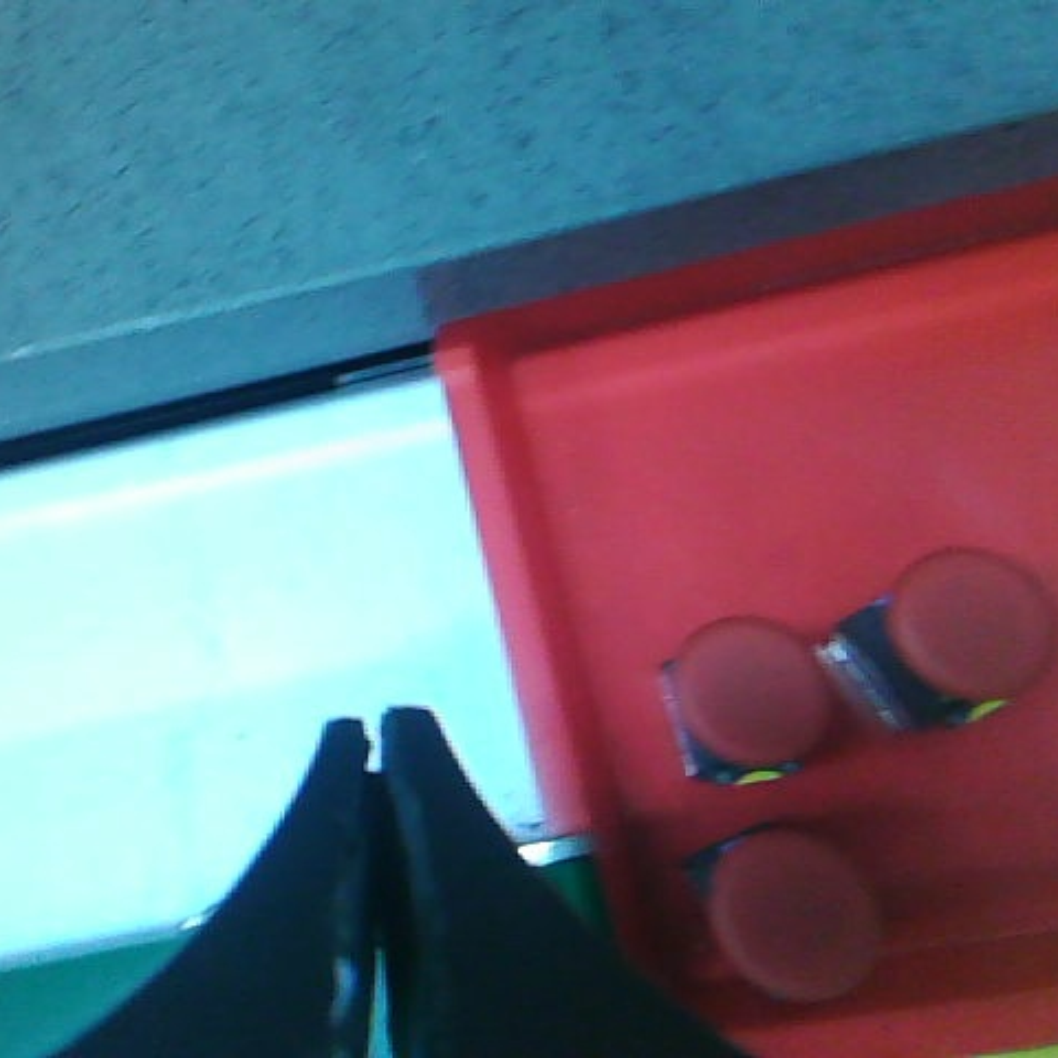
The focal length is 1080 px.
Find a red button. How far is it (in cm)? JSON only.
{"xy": [970, 618], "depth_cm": 26.9}
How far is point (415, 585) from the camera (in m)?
0.38
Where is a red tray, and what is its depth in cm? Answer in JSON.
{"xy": [697, 450], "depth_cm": 37.1}
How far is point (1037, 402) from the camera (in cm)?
35.4
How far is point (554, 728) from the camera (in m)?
0.33
